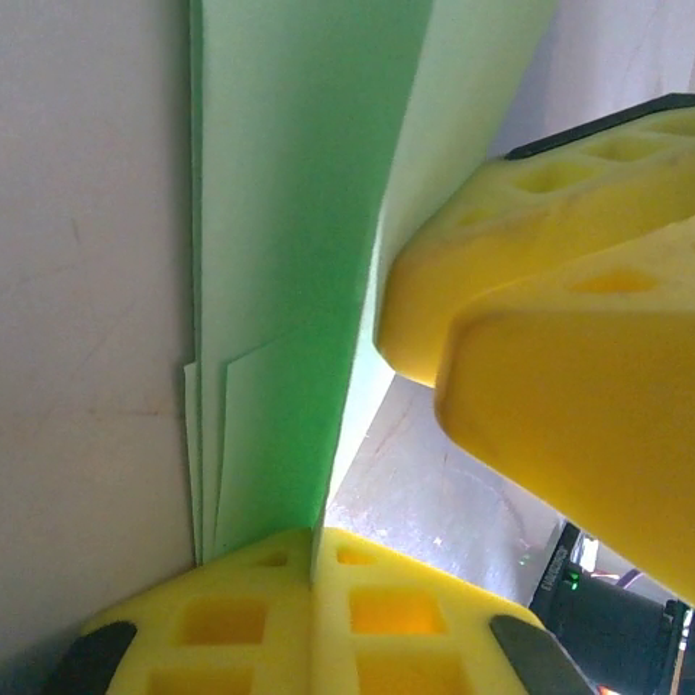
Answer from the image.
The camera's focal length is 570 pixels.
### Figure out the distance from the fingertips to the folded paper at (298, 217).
0.055 meters

